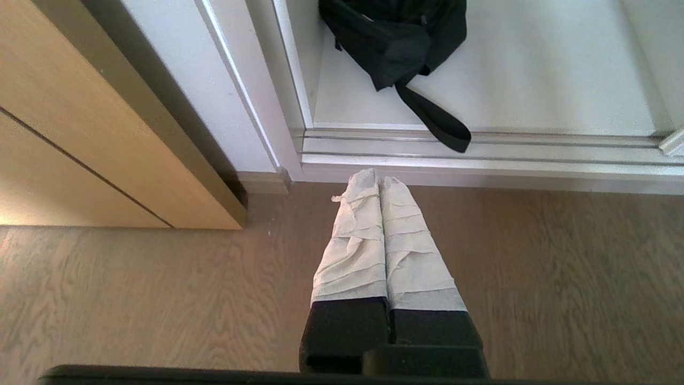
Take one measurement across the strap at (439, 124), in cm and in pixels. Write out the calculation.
Actual size ≈ 18.5 cm
Edges: (399, 95), (468, 144)
Apparent size = √((468 − 399)² + (144 − 95)²) = 85 px
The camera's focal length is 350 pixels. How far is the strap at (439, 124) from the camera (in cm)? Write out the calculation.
Depth = focal length × actual size / apparent size = 350 × 18.5 / 85 = 76.2 cm
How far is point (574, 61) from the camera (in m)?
0.800
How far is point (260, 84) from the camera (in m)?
0.528
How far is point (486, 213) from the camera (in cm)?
75.6
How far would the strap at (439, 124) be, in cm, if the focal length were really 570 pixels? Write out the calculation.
Depth = focal length × actual size / apparent size = 570 × 18.5 / 85 = 124.1 cm
